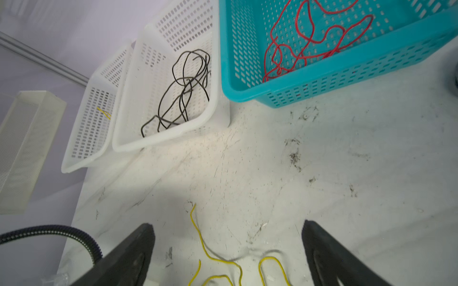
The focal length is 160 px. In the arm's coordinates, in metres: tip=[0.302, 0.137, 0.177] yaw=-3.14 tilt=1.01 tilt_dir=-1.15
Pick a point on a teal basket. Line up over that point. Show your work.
Teal basket: pixel (412, 26)
Spot straight below the gripper: (289, 220)
Offset right in the picture ≈ 0.136 m
Offset up in the picture ≈ 0.131 m
Picture right, in the arm's axes = (cos(yaw), sin(yaw)) = (cos(-3.14), sin(-3.14)) = (-1.000, -0.002)
Picture up, in the arm's axes = (-sin(yaw), cos(yaw)) = (0.002, -1.000)
Move = offset right × picture right + offset up × picture up = 0.136 × (-1.000, -0.002) + 0.131 × (0.002, -1.000) = (-0.136, -0.131) m
Goal = tip + move = (0.302, 0.137) + (-0.136, -0.131) = (0.166, 0.006) m
Length of the move = √((-0.136)² + (-0.131)²) = 0.189 m
Lined up to begin with (within 0.02 m)? 0.189 ≥ 0.02, so no
